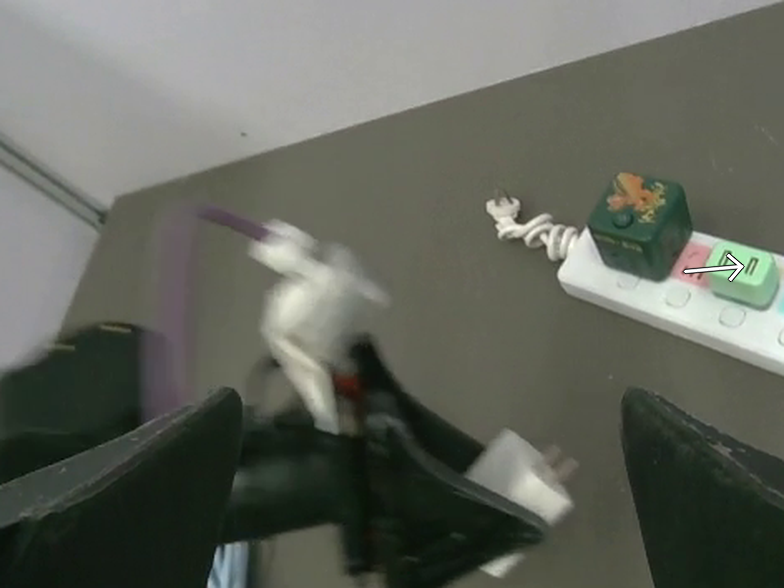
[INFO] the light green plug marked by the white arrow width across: 50 mm
